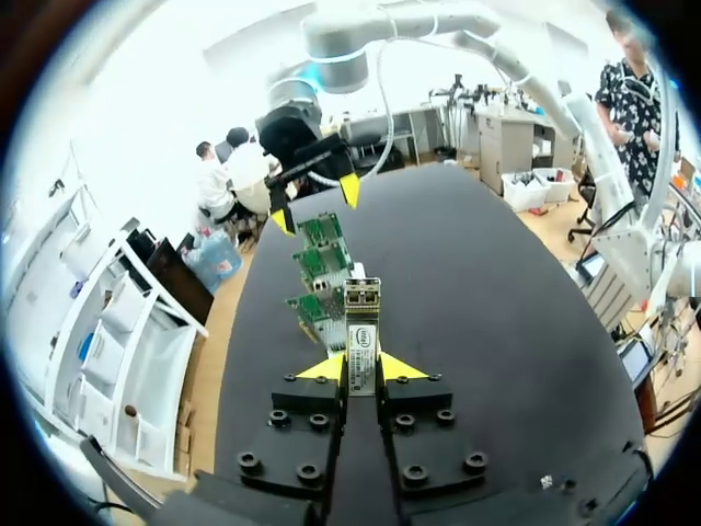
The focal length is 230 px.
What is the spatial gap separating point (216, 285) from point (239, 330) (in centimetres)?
179.8

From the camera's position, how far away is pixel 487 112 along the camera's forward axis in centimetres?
142.9

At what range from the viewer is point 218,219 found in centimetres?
210.9

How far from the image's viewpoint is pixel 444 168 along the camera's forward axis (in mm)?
708

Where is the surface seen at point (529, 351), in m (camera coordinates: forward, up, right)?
(0.253, -0.120, 0.244)

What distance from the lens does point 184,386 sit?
3.631 feet

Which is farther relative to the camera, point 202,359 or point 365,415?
point 202,359

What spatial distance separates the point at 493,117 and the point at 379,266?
1.855 meters

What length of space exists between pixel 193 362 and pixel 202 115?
3.065 meters

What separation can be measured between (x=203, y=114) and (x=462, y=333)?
3.664 meters

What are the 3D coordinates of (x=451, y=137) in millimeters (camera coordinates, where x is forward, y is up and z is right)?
(2239, 1530, 1060)

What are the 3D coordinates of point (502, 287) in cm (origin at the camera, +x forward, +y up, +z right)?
(34.5, -3.4, 24.3)

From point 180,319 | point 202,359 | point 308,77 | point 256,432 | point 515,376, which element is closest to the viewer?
point 515,376

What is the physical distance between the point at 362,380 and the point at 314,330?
0.175m

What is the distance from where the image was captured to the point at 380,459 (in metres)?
0.210

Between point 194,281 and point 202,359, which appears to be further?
point 194,281

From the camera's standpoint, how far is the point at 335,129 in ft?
6.694

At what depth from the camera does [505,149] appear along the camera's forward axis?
1.472m

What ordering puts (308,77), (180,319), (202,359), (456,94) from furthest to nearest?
(456,94), (180,319), (202,359), (308,77)

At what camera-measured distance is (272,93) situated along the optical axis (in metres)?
0.286

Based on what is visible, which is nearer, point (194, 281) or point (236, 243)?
point (194, 281)

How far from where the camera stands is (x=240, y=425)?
268 millimetres

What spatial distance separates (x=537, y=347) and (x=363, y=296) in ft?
1.033
